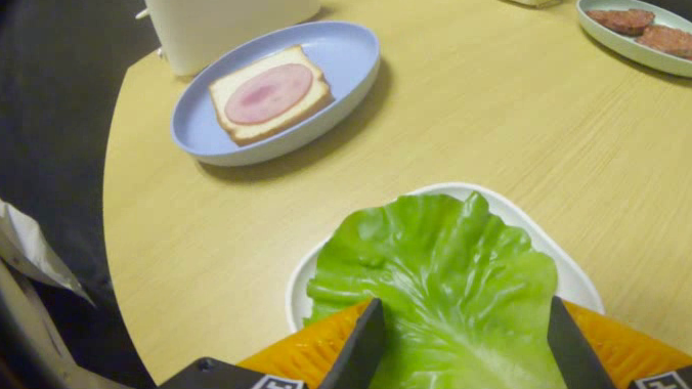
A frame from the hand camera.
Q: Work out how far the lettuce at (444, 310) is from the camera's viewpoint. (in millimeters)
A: about 141 millimeters
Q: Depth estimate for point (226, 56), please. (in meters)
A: about 0.332 meters
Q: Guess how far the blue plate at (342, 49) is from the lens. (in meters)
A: about 0.320 meters
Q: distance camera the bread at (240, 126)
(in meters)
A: about 0.264 meters
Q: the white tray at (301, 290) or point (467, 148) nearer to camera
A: the white tray at (301, 290)
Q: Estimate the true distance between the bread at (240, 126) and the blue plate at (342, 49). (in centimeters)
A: about 14.3 centimeters
